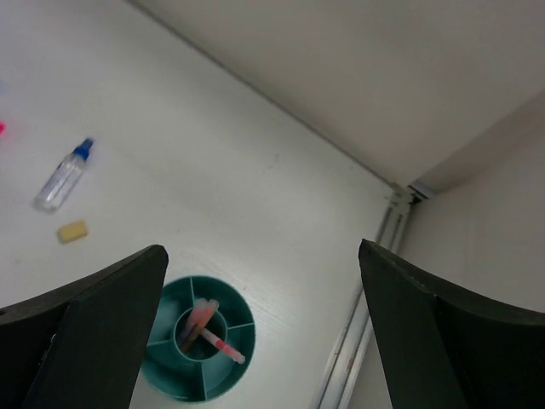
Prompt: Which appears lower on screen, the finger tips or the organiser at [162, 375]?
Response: In the picture, the organiser at [162, 375] appears lower than the finger tips.

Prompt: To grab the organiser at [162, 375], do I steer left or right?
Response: Left, judging by the image.

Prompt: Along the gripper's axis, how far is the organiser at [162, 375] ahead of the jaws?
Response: About 2.3 cm, forward only.

